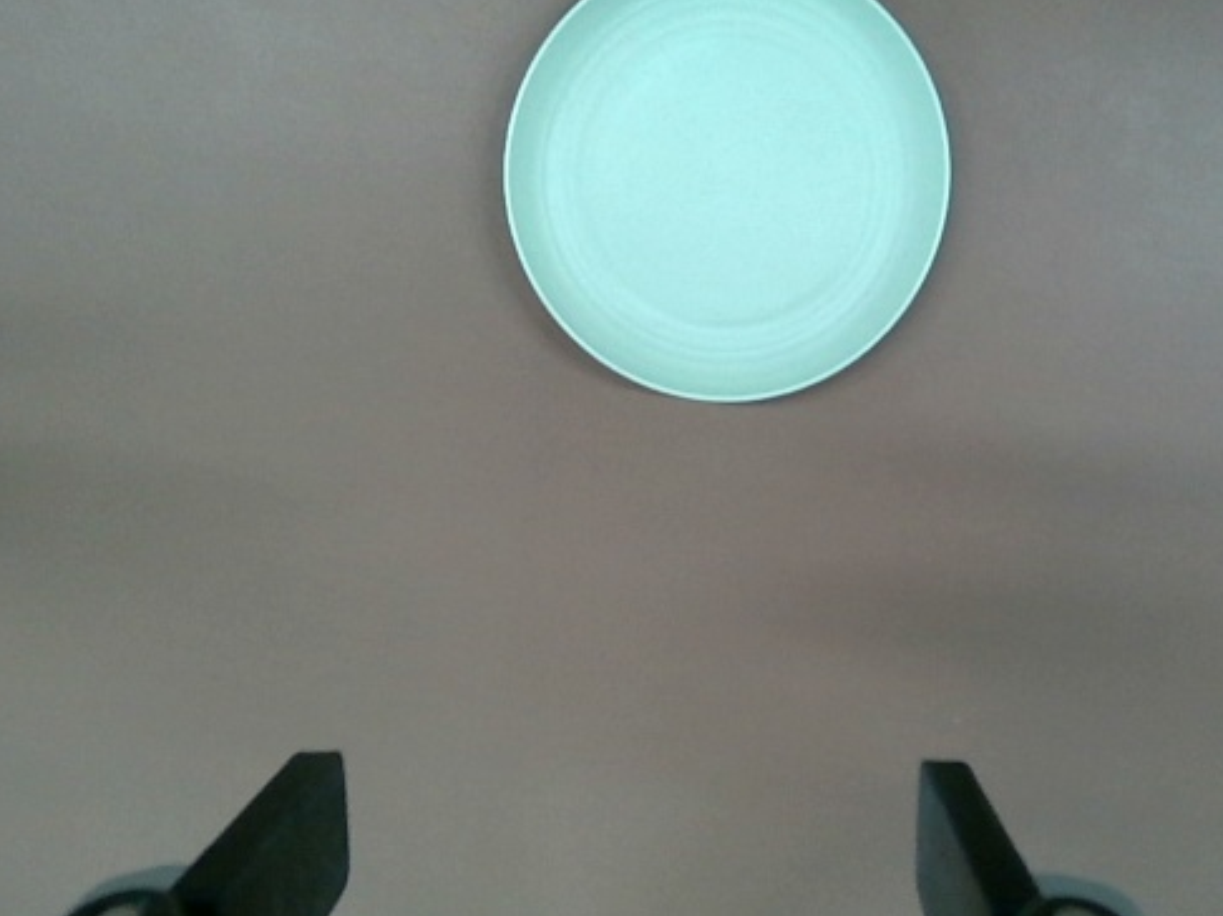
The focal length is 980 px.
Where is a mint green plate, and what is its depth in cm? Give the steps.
Pixel: (731, 157)
Opposite edges: (568, 13), (886, 331)
Size in pixels = sqrt((886 - 568)^2 + (331 - 13)^2) = 450 px
Physical size: about 22.7 cm
Distance from the camera = focal length * physical size / size in pixels = 980 * 22.7 / 450 = 49.4 cm
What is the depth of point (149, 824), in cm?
59.6
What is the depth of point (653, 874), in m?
0.611
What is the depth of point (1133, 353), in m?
0.540
